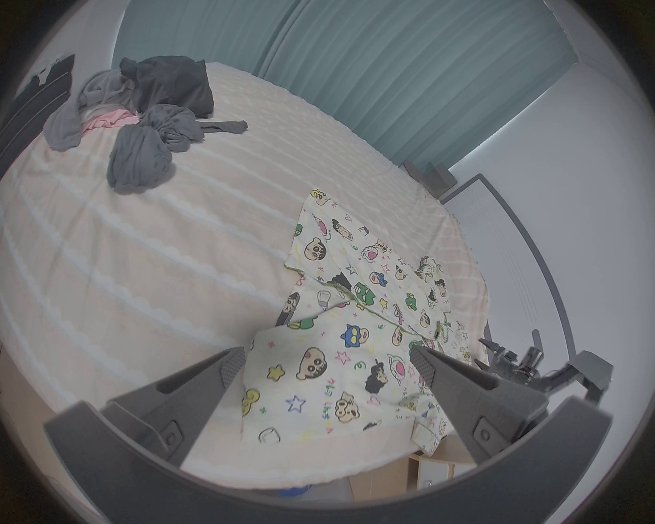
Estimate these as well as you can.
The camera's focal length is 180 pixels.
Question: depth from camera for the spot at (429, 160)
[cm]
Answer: I'd estimate 140.1 cm.

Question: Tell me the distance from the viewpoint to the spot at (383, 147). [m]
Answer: Somewhere near 1.302 m.

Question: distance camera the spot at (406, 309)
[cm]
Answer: 38.4 cm, roughly.

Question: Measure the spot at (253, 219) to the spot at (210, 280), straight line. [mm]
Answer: Roughly 120 mm in a straight line.

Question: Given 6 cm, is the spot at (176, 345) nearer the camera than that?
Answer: Nope.

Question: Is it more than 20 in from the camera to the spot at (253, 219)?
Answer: Nope.

